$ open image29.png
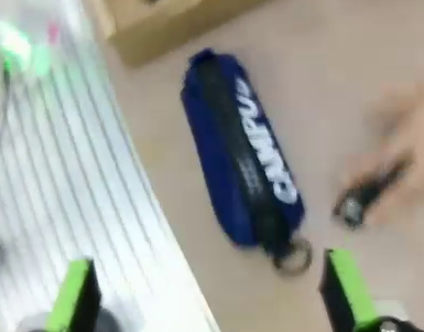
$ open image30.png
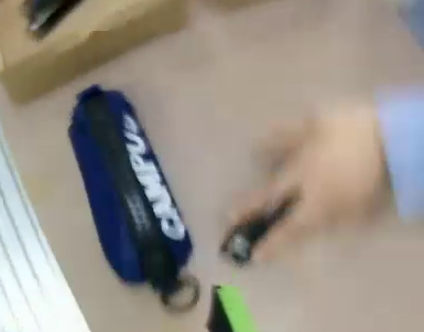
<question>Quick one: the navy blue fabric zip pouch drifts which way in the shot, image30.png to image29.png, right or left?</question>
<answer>Right</answer>
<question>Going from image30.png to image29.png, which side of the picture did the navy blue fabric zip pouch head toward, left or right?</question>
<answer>Right</answer>
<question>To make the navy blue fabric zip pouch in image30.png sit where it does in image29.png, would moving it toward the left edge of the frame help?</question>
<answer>No</answer>
